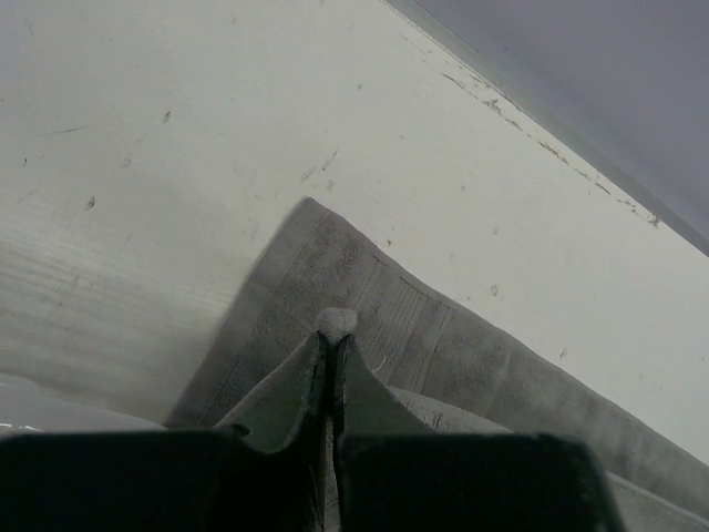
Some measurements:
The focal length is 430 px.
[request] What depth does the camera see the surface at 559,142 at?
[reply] 15.2 in.
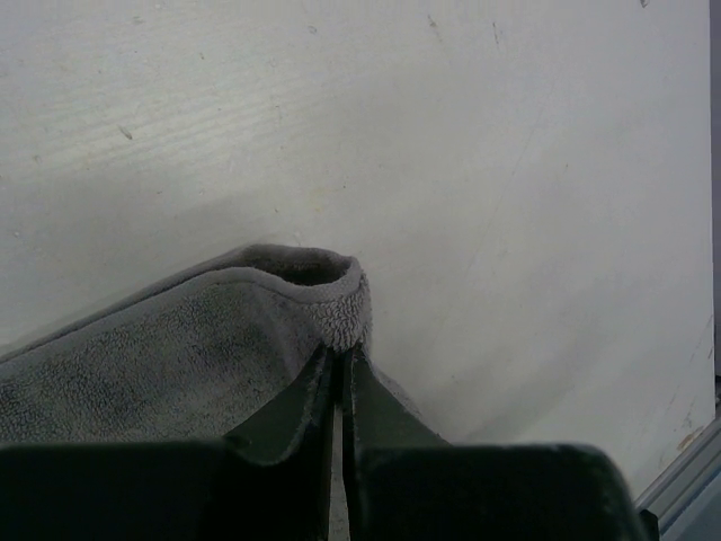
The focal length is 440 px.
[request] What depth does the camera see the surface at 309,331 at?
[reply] 5.7 in.
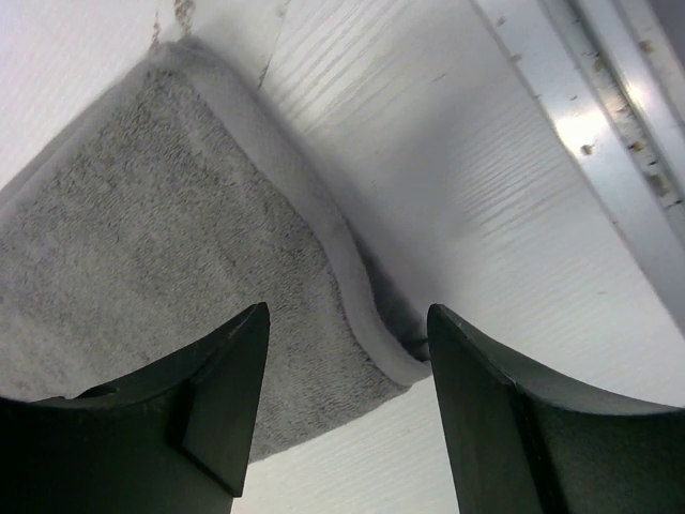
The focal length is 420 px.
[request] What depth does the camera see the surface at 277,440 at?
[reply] 9.3 in.
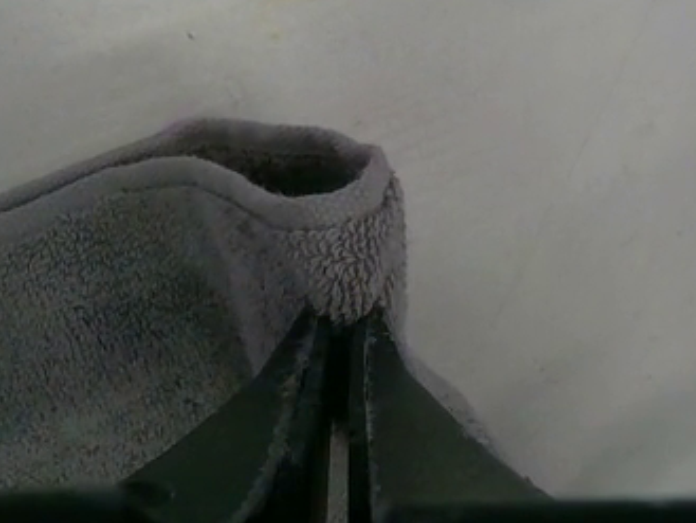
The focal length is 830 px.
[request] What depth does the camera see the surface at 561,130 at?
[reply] 9.3 in.
